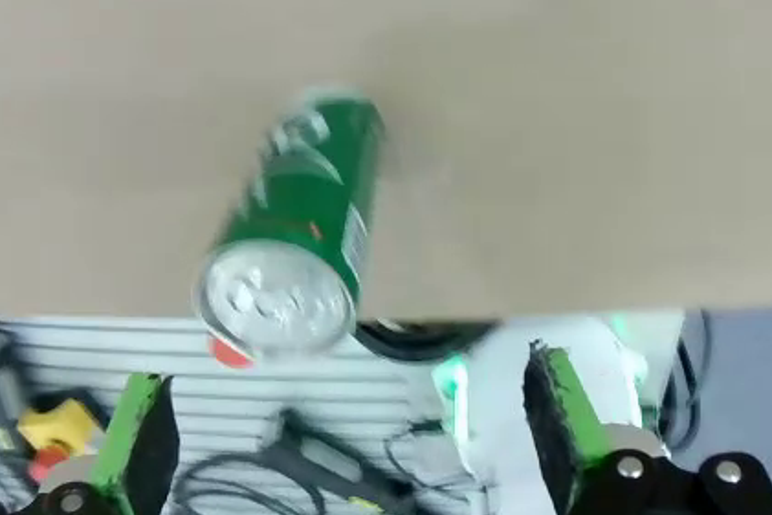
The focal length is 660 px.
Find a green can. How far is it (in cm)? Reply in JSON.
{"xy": [283, 268], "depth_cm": 19.9}
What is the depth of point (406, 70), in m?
0.299
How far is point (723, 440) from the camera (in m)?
1.790
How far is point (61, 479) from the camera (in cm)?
9.8
